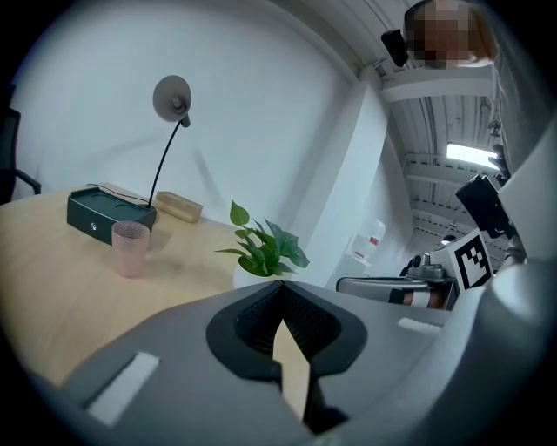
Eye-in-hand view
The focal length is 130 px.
(1) delta depth the point at (336,261) vs the point at (285,155)? Answer in cm. Roughly is fine. Number only.
Solution: 26
(2) What is the Euclidean distance between the point at (388,207) and the point at (349,225)? Answer in cm. Roughly is fine. Number only.
Solution: 163
(3) Compute the depth of the point at (388,207) in camera coordinates. Answer in cm. Roughly is fine. Number only.
Solution: 195
(4) Estimate the distance between the camera and the point at (275,131). Answer in cm. Roughly is fine. Number only.
Solution: 79
(5) How far is the point at (336,261) away from the point at (285,155)? Answer in cm. Roughly is fine. Number only.
Solution: 101
(6) I need to know: is the point at (241,119) over 130 cm from the camera?
Solution: no
(7) What is the depth value of the point at (212,128)? Answer in cm. Roughly is fine. Number only.
Solution: 62
